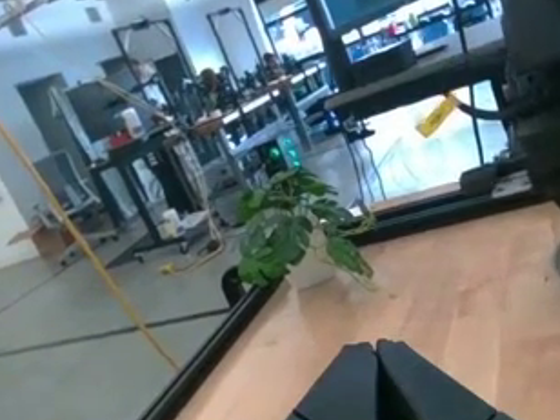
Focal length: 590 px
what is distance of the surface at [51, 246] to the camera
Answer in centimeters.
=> 556.9 centimeters
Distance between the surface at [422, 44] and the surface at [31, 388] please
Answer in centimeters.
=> 289.1 centimeters
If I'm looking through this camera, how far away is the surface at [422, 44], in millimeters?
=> 1302 millimeters
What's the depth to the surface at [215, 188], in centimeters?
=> 490.4 centimeters
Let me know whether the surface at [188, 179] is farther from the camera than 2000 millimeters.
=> yes
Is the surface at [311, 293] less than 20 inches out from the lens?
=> no
